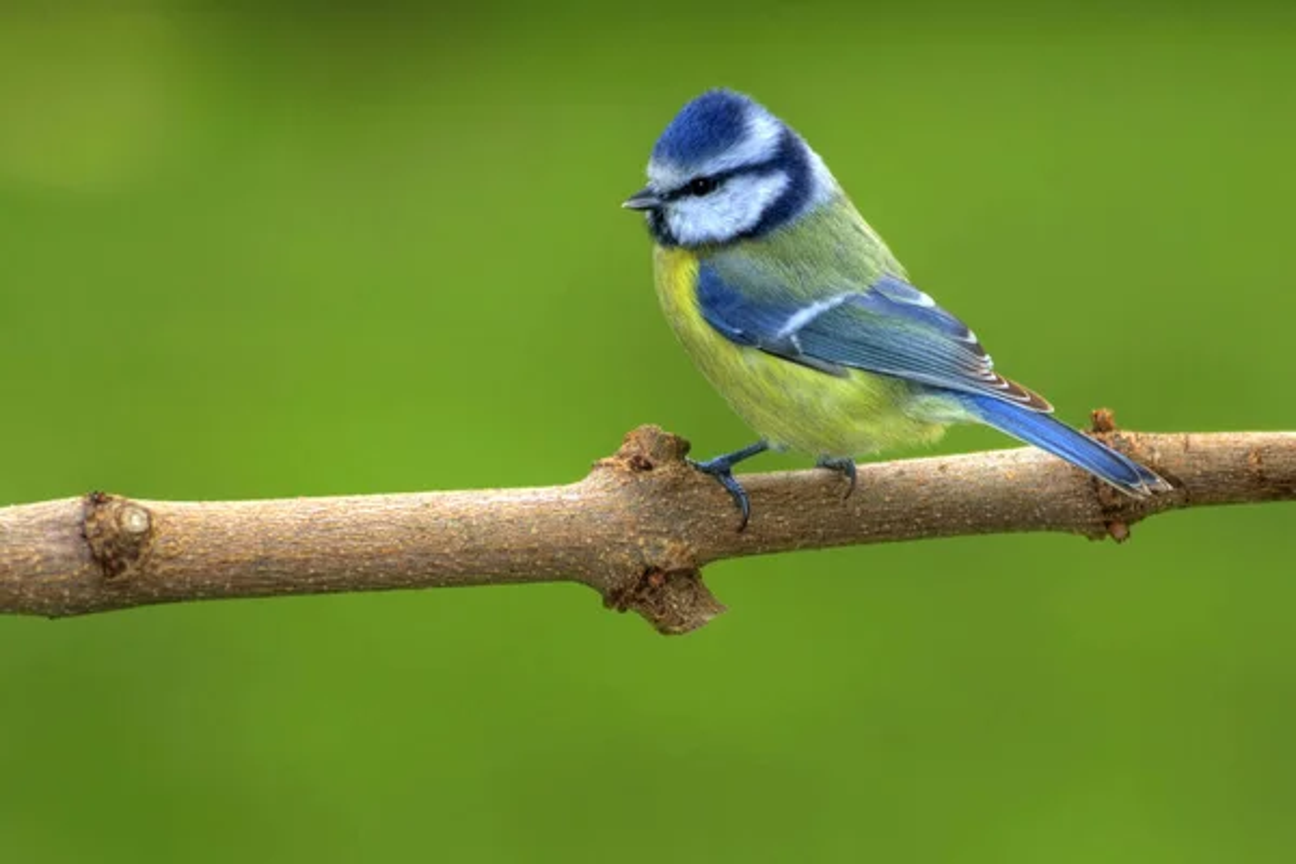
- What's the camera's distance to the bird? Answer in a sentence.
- I'd say 44 centimetres.
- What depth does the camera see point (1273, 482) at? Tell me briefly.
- Close to 39 centimetres.
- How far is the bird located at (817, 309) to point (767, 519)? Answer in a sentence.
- It comes to 6 centimetres.
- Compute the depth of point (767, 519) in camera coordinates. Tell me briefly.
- Estimated at 39 centimetres.
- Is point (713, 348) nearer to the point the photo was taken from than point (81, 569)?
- no
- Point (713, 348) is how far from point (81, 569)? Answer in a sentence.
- That's roughly 13 centimetres.
